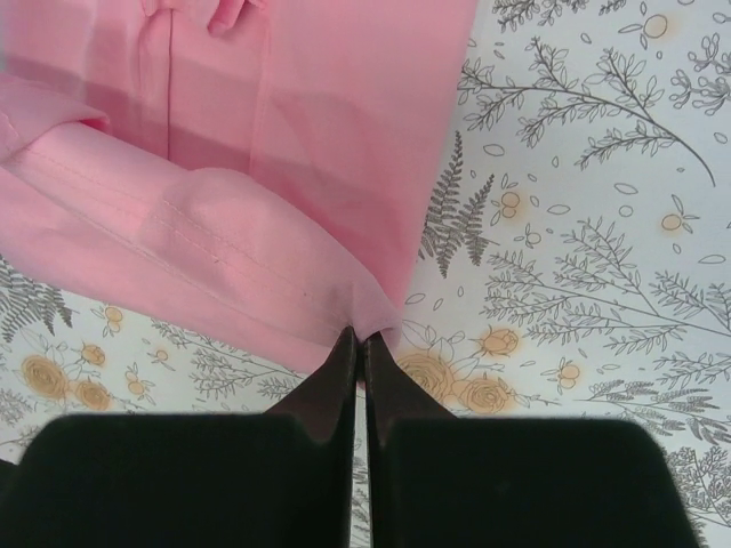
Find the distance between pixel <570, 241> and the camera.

23.2 cm

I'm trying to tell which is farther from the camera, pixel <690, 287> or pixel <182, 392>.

pixel <182, 392>

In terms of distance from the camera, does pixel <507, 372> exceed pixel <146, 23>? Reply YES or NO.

YES

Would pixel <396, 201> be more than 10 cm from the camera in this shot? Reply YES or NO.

YES

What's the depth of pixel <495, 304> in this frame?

25.3 cm

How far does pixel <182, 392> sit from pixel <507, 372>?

22.6 cm

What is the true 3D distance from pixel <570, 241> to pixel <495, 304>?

5.2 cm

